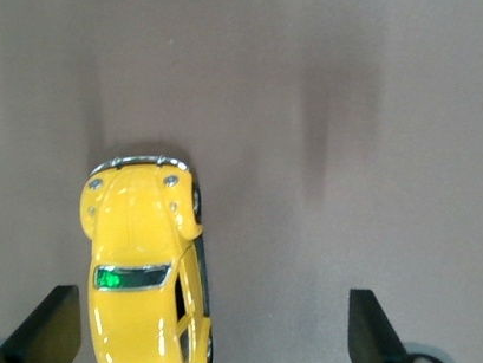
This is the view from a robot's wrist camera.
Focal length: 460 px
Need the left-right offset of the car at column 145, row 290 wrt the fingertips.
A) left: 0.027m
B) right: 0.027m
A
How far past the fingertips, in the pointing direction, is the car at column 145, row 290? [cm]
0.6cm
